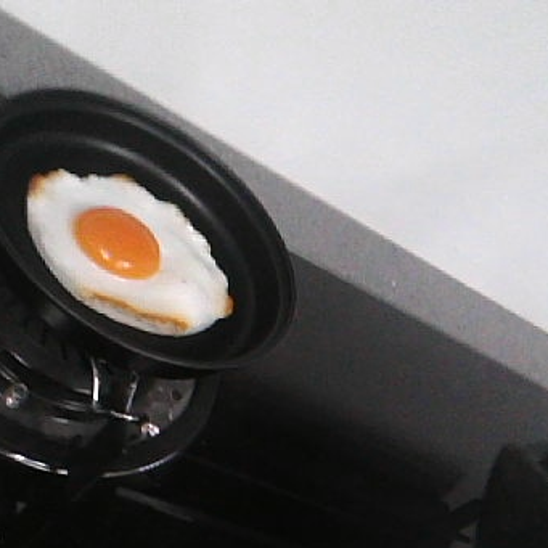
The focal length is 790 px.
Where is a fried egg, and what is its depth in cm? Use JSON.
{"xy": [119, 248], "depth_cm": 35.2}
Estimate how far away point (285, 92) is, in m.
0.607
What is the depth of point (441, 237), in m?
0.721
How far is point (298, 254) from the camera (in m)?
0.605
